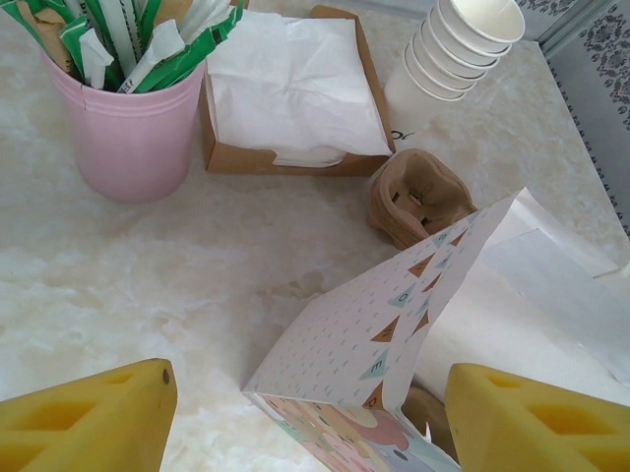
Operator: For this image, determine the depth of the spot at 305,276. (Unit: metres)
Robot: 0.411 metres
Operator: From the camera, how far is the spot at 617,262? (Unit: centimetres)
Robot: 61.0 centimetres
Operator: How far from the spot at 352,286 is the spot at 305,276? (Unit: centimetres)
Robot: 14.0 centimetres
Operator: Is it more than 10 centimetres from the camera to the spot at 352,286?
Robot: yep
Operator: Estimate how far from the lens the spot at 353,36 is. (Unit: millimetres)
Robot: 497 millimetres
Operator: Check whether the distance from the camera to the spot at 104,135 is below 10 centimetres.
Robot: nope
